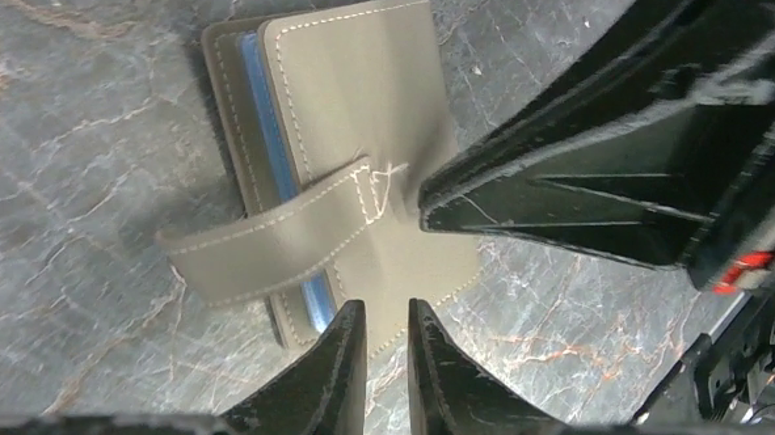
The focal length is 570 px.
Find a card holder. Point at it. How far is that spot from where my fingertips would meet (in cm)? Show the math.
Where the fingertips would meet: pixel (386, 312), depth ≈ 14.9 cm
Card holder: pixel (340, 142), depth ≈ 15.9 cm
Ahead = object depth - fingertip depth = 15.9 - 14.9 = 1.0 cm
Right of the fingertips ≈ -1.3 cm
Down from the fingertips ≈ -4.6 cm
Total distance = √(ahead² + right² + down²) = √(1.0² + (-1.3)² + (-4.6)²) = 4.9 cm
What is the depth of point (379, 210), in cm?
17.3
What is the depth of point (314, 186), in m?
0.152
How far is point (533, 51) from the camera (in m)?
0.237
